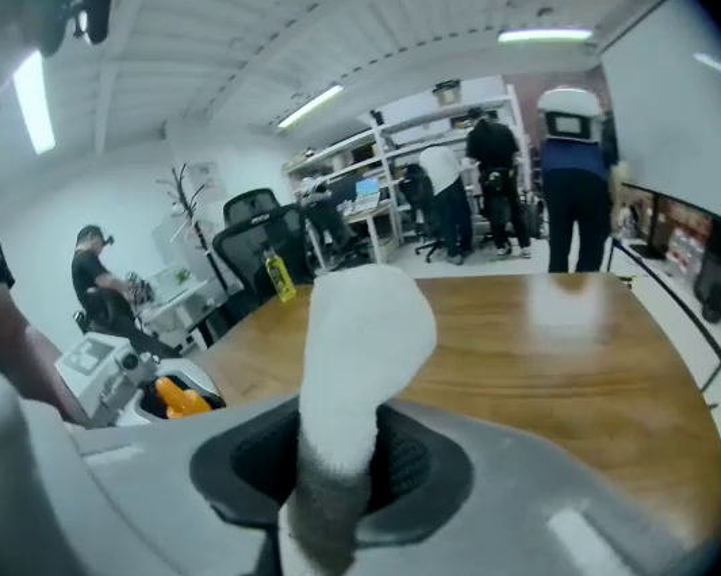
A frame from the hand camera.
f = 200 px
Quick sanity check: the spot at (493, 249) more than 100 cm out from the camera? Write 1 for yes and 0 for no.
1
